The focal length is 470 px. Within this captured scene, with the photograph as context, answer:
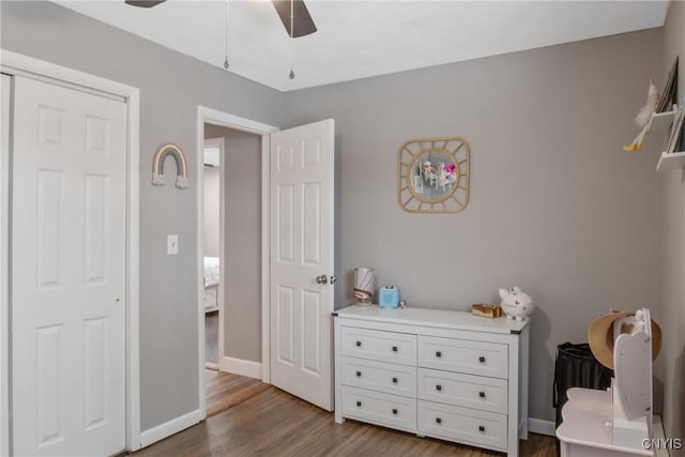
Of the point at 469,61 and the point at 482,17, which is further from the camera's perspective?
the point at 469,61

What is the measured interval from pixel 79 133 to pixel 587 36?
2.97 m

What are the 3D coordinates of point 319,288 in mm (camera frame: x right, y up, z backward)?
(-168, -438, -3445)

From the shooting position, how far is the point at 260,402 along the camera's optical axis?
11.8 ft

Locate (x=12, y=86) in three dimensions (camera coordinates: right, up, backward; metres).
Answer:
(-1.58, 0.68, -2.26)

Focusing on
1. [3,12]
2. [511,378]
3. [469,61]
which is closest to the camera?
[3,12]

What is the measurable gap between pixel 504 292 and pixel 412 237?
0.79 metres

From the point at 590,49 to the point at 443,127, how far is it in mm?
999

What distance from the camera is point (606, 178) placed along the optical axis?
9.34 feet

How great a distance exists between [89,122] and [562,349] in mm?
2963

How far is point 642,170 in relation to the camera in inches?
108

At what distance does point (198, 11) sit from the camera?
2.51 metres

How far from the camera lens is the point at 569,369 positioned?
8.54 ft

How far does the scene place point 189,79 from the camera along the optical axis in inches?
125

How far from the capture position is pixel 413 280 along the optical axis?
347cm

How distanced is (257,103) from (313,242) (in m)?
1.23

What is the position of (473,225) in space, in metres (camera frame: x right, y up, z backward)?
(0.90, 0.02, -3.24)

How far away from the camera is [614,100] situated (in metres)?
2.83

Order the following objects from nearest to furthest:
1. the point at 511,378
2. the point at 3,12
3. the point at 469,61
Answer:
the point at 3,12
the point at 511,378
the point at 469,61

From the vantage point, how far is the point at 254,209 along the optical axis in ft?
13.6

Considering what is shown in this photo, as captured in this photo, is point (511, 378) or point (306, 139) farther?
point (306, 139)

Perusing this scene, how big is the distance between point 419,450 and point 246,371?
1864 millimetres
